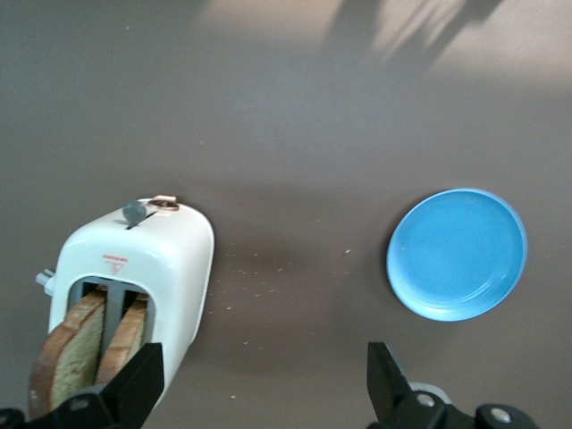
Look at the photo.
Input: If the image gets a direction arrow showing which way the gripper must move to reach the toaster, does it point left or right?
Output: Left.
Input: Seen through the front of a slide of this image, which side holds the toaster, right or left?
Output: Left.
